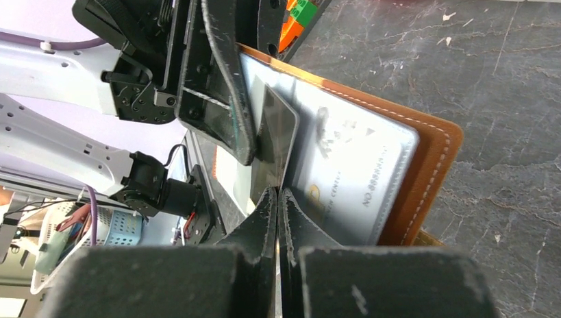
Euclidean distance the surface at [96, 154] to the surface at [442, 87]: 44.5 centimeters
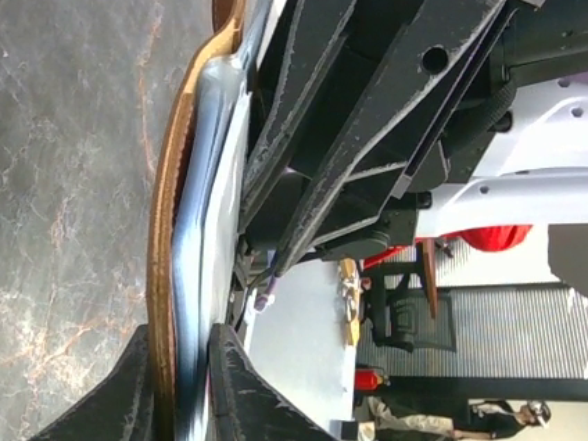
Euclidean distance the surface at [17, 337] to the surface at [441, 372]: 418.6 centimeters
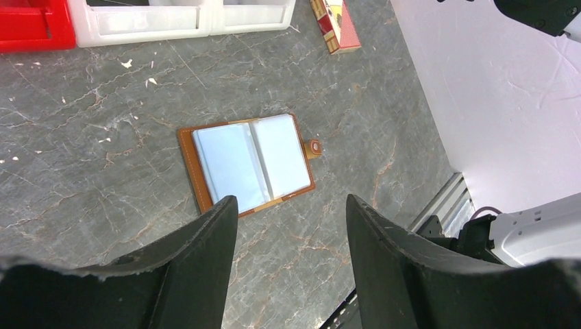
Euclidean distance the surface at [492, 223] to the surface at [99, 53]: 52.9 centimeters
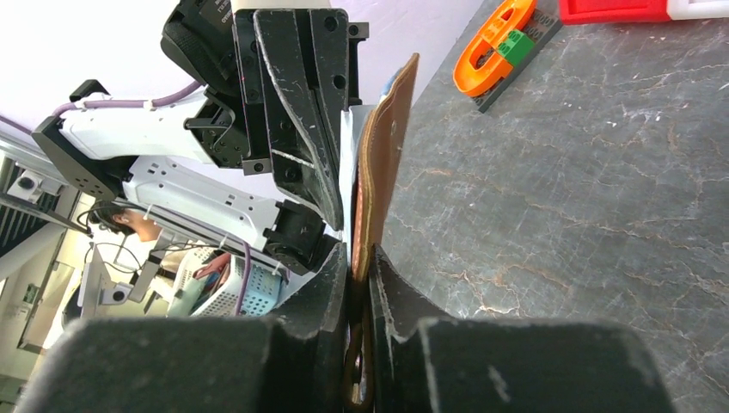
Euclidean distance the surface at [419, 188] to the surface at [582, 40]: 25.6 centimeters
